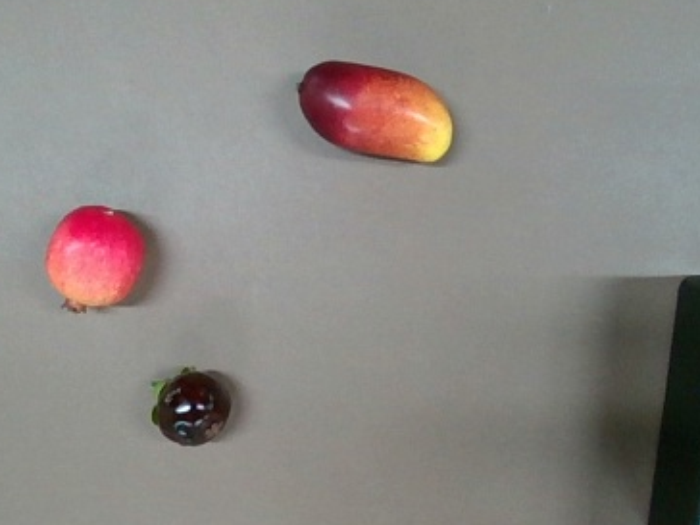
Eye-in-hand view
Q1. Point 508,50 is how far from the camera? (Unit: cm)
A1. 61.1

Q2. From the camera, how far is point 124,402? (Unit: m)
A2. 0.629

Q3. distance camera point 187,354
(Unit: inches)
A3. 24.7

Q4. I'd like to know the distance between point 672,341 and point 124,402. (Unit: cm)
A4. 46.4

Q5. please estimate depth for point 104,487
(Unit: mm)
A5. 633

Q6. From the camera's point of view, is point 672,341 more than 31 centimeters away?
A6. yes

